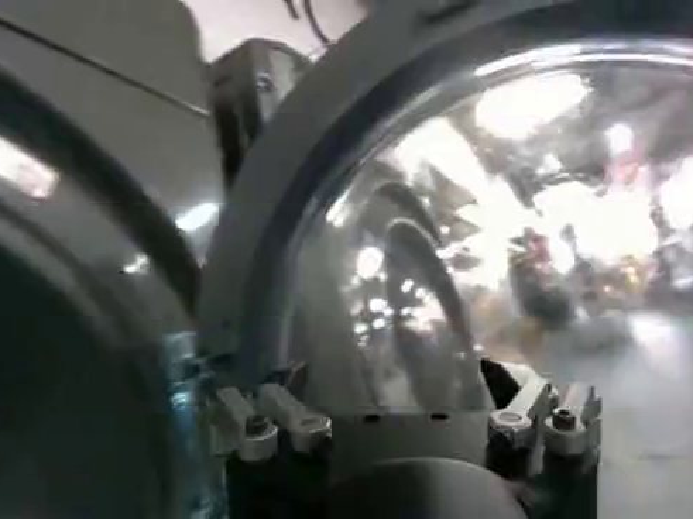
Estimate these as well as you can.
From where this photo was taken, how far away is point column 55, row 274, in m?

Somewhere near 0.330 meters.

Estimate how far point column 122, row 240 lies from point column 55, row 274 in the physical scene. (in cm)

About 6.0 centimeters.

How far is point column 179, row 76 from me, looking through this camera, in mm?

494 millimeters.

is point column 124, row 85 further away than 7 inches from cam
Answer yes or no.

Yes

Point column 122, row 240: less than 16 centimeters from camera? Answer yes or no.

No

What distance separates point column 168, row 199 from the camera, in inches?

Depth: 16.8 inches.

